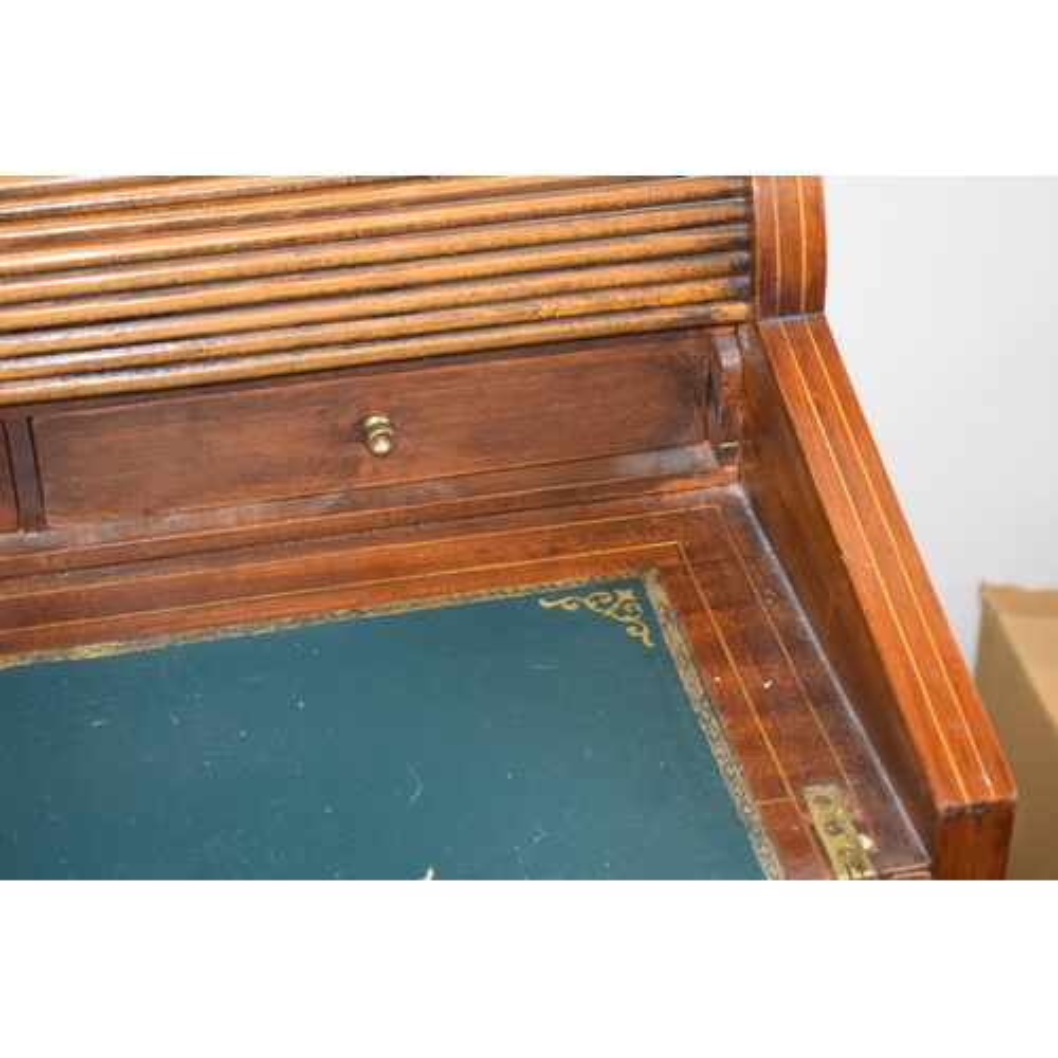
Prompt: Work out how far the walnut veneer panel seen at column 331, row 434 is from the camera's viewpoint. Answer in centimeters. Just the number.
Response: 114.0

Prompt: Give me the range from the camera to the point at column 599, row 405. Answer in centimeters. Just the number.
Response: 115.5

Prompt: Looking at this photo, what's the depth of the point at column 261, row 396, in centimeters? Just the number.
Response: 112.5

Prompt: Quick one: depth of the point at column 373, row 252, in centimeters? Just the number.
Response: 109.1

